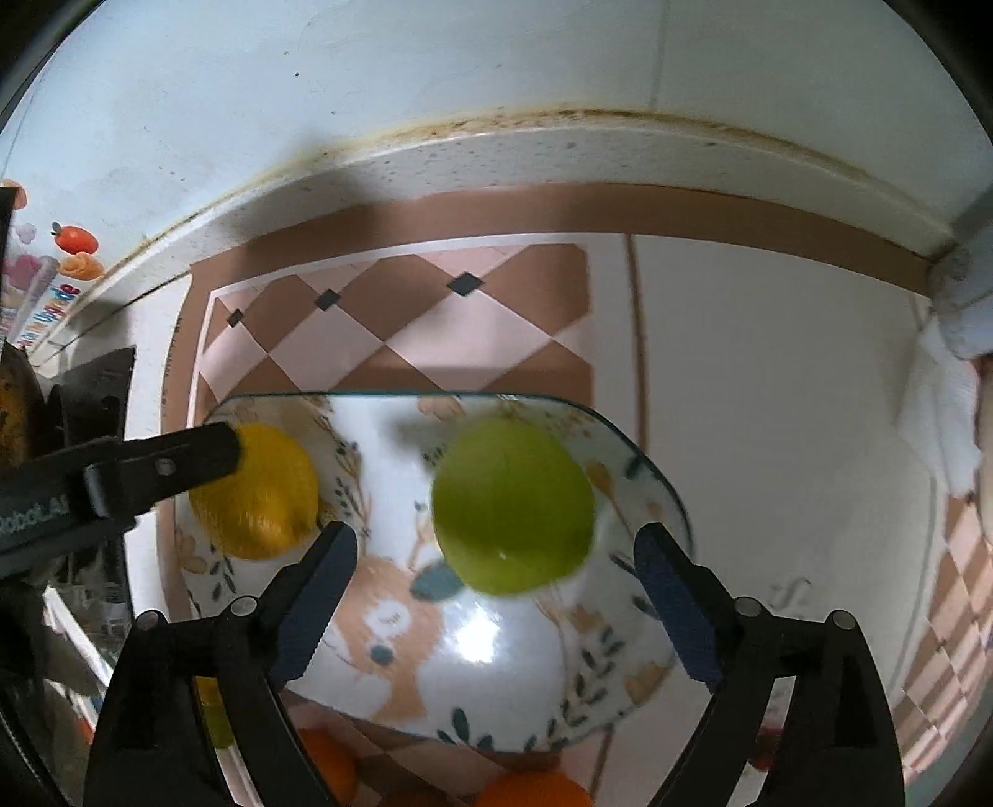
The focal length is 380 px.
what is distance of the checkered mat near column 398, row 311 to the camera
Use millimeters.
~191 millimeters.
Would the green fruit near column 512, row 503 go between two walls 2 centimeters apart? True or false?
False.
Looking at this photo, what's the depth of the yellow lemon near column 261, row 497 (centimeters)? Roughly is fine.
~12 centimeters.
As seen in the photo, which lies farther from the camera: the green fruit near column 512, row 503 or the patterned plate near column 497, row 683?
The patterned plate.
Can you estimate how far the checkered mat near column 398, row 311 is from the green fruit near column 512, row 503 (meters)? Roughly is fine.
~0.13 meters.
